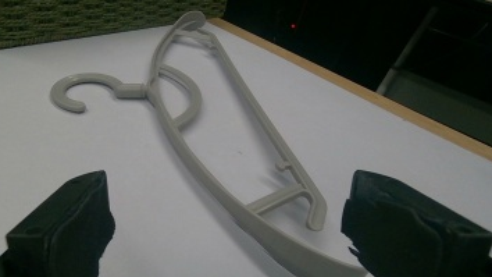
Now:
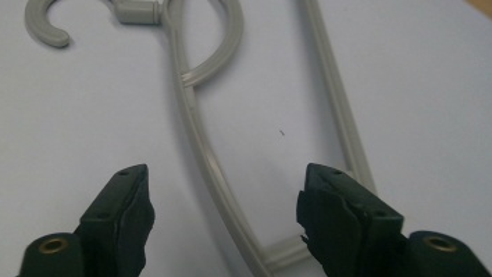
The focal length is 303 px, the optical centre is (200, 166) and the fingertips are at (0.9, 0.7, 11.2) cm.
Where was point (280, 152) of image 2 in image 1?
[242, 162]
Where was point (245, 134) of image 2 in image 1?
[217, 154]
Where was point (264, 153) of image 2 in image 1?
[232, 163]
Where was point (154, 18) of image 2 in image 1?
[142, 94]
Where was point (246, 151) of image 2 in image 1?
[220, 162]
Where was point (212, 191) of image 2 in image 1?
[204, 184]
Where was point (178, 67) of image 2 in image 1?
[165, 115]
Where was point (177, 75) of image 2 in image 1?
[165, 120]
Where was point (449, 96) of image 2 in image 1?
[339, 127]
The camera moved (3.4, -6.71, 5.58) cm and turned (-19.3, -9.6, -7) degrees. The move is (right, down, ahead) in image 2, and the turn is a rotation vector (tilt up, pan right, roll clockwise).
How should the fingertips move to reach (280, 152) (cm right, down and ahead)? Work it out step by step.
Same point in image 1: (242, 162)
Lens distortion: small
Corrected for the turn = (242, 162) rotated by (19.3, 9.6, 7) degrees = (307, 62)
Shift in y = 62 - 152 = -90 px
Pixels from centre = 62 - 166 = -104 px
Depth = (focal length · move down - pixels from centre · move ahead) / shift = (303 · (-6.71) - (-104) · 5.58) / (-90) = (-2033.13 - (-580.32)) / (-90) = -1452.81 / (-90) = 16.1 cm
Right of the camera = (x - centre x) · depth / focal length = (280 - 200) · 16.1 / 303 = 4.3 cm
Down from the camera = (y - centre y) · depth / focal length = (152 - 166) · 16.1 / 303 = -0.7 cm
Offset = (right, down, depth) - fingertips = (4.3, -0.7, 16.1) - (0.9, 0.7, 11.2) = (3.4, -1.4, 4.9) cm
Is that point where the fingertips would close? no
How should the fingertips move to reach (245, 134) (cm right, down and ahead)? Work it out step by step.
Same point in image 1: (217, 154)
Lens distortion: small
Corrected for the turn = (217, 154) rotated by (19.3, 9.6, 7) degrees = (281, 50)
Shift in y = 50 - 134 = -84 px
Pixels from centre = 50 - 166 = -116 px
Depth = (focal length · move down - pixels from centre · move ahead) / shift = (303 · (-6.71) - (-116) · 5.58) / (-84) = (-2033.13 - (-647.28)) / (-84) = -1385.85 / (-84) = 16.5 cm
Right of the camera = (x - centre x) · depth / focal length = (245 - 200) · 16.5 / 303 = 2.5 cm
Down from the camera = (y - centre y) · depth / focal length = (134 - 166) · 16.5 / 303 = -1.7 cm
Offset = (right, down, depth) - fingertips = (2.5, -1.7, 16.5) - (0.9, 0.7, 11.2) = (1.6, -2.4, 5.3) cm
Is that point where the fingertips would close? no
